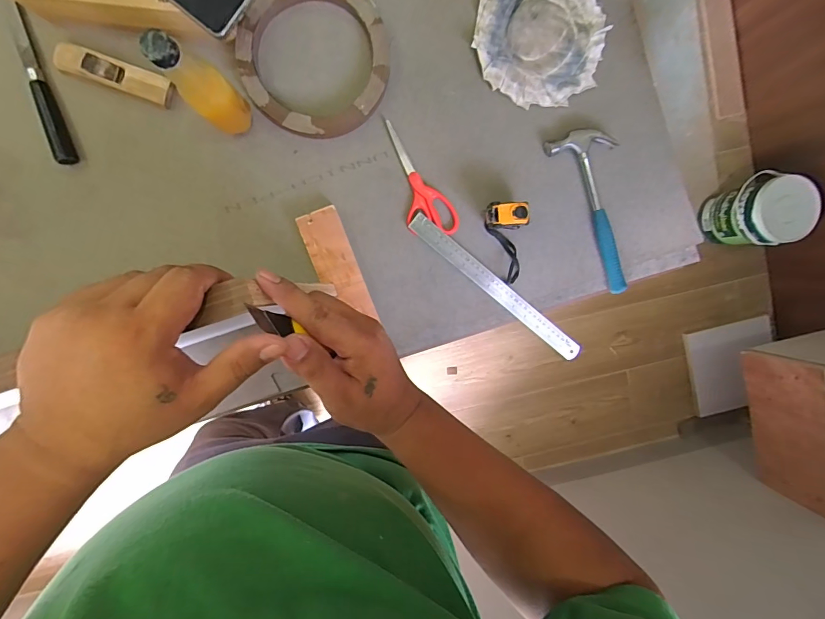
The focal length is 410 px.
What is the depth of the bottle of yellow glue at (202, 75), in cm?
48.3
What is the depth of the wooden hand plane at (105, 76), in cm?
55.5
